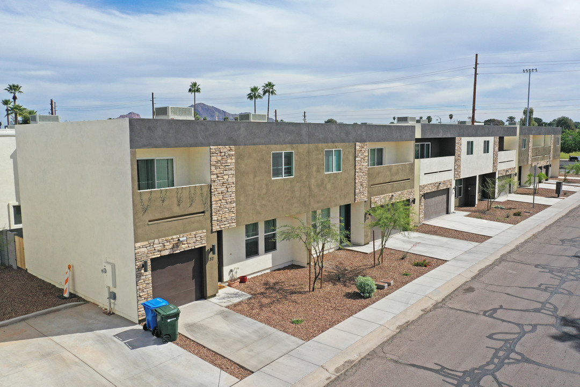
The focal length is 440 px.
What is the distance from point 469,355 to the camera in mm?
12016

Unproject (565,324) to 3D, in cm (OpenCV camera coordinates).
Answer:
(870, 412, 1392)

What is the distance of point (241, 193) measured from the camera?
1680cm

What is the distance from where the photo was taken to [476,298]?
53.6 ft

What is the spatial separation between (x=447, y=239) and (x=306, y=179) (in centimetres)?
1052

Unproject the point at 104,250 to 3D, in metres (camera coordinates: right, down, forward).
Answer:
(-6.23, 1.92, 14.83)

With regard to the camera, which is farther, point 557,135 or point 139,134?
point 557,135

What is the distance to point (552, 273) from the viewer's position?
19.0 m

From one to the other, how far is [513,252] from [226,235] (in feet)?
48.5

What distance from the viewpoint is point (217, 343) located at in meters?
12.7

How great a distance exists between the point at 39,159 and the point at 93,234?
4.80 m

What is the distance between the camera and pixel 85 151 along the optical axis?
15.0 metres

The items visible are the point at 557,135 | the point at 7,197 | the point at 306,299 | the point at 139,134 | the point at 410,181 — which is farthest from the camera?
the point at 557,135

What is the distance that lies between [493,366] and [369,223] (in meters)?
11.3

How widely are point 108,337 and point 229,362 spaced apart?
395 cm

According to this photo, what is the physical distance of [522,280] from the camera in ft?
59.6

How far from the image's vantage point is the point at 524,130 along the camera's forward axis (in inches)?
1674

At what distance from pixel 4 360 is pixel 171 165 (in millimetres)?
7503

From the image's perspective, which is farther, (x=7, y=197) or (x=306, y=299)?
(x=7, y=197)

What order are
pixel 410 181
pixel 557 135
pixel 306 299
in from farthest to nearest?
pixel 557 135 → pixel 410 181 → pixel 306 299

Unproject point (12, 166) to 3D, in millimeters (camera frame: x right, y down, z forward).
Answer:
(-13182, -1286, 20938)

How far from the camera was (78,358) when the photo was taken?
11875mm
